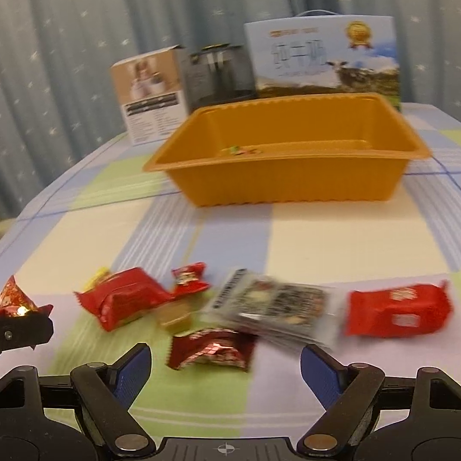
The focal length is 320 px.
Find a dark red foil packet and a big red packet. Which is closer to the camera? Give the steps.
Dark red foil packet: at (211, 349), depth ≈ 17.8 cm
Big red packet: at (121, 302), depth ≈ 21.3 cm
Comparison: 17.8 < 21.3
Closer: dark red foil packet
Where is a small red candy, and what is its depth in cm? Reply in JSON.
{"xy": [189, 278], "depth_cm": 22.9}
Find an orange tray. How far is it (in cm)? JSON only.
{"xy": [291, 177], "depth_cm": 28.4}
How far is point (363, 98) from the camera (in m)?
0.36
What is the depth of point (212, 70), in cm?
50.7
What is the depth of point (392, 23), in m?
0.39
